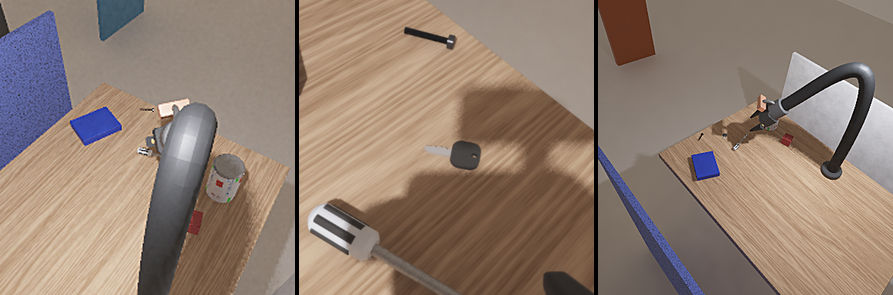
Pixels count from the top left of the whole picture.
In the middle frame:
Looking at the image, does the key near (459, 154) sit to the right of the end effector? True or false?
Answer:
true
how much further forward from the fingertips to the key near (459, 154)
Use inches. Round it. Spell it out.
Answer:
six inches
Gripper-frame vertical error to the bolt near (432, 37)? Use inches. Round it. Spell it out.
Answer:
three inches up
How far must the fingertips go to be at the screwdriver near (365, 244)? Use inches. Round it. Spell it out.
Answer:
four inches
